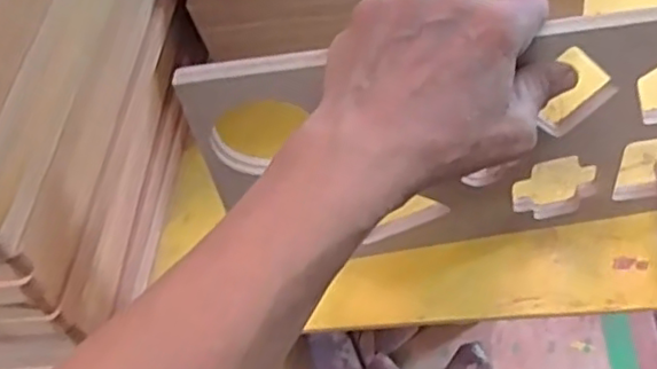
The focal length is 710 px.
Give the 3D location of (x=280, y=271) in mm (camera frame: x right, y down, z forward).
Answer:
(-16, 31, 263)

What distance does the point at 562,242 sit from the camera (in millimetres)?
449

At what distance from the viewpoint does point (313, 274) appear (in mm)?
269

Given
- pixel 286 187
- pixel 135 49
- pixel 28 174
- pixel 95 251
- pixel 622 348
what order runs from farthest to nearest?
pixel 622 348 → pixel 135 49 → pixel 95 251 → pixel 28 174 → pixel 286 187

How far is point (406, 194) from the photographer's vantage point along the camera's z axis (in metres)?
0.292

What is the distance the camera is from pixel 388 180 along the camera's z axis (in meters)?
0.284

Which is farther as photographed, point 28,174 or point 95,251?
point 95,251

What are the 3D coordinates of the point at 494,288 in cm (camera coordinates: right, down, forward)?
(10.4, 6.5, 43.5)

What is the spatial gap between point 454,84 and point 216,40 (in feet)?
0.940

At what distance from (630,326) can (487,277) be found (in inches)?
16.96

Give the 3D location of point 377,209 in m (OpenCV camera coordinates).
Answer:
(0.020, 0.010, 0.283)

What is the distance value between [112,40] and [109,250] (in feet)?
0.407

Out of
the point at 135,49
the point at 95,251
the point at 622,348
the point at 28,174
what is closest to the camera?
the point at 28,174

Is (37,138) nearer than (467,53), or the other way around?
(467,53)

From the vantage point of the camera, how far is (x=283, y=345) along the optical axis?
27.0 centimetres

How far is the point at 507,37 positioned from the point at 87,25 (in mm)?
233

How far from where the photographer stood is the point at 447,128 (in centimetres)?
29.9

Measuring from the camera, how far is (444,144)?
30.0 centimetres

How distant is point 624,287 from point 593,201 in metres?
0.058

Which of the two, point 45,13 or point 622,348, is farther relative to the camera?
point 622,348

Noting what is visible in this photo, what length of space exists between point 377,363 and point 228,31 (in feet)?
1.299

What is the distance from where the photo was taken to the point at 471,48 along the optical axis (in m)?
0.308

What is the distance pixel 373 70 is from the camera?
1.029ft
